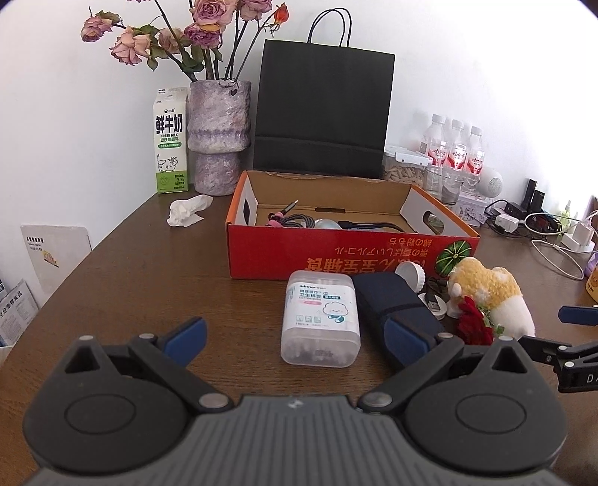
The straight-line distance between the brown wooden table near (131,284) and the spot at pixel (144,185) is 47.3 centimeters.
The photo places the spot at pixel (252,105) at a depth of 54.2 centimeters.
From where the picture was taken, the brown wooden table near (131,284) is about 29.4 centimeters away.
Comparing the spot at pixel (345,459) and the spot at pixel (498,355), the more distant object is the spot at pixel (498,355).
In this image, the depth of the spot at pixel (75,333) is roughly 21.3 centimeters.
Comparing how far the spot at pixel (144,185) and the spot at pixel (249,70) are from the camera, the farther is the spot at pixel (144,185).
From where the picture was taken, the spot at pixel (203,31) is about 32.6 centimeters away.
